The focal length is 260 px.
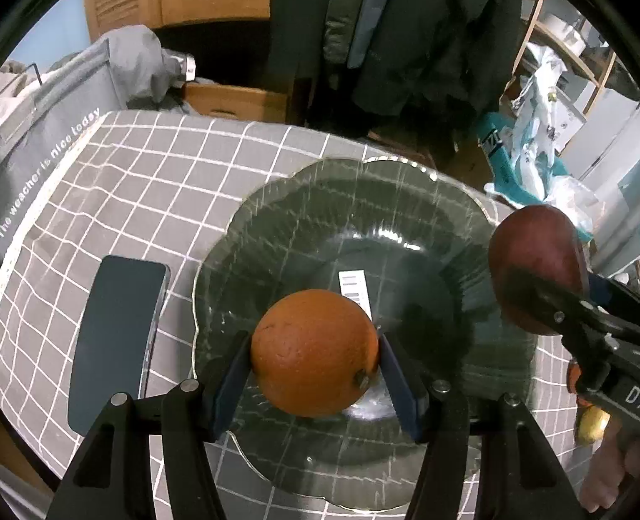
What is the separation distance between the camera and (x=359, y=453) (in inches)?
5.68

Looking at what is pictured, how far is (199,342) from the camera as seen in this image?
0.408 ft

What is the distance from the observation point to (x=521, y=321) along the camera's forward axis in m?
0.096

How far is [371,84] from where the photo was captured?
347 millimetres

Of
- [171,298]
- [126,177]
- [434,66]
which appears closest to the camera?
[171,298]

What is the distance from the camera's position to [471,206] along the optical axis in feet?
0.597

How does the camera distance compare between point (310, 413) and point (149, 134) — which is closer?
point (310, 413)

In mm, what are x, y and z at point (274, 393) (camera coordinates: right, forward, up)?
(-18, 92, -53)

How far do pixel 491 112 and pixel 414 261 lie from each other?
50.3 cm

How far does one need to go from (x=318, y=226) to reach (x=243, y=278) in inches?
3.12

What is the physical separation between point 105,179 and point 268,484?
326 mm

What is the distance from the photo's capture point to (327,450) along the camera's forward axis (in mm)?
143

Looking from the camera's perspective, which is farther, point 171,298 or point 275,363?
point 171,298

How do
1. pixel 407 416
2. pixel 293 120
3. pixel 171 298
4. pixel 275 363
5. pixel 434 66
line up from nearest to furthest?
1. pixel 407 416
2. pixel 275 363
3. pixel 171 298
4. pixel 434 66
5. pixel 293 120

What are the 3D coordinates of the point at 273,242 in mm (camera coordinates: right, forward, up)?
(-37, 205, 15)

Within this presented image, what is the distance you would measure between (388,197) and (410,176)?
3.0 cm

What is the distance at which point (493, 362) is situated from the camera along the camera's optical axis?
170 mm

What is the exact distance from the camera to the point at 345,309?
0.347ft

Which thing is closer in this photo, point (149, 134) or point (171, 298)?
point (171, 298)

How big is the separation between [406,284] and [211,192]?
7.53 inches

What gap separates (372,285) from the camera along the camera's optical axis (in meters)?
0.201

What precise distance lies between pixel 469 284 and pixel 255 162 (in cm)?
22.3

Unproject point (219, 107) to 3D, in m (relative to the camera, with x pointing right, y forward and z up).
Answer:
(-0.283, 0.598, 0.440)
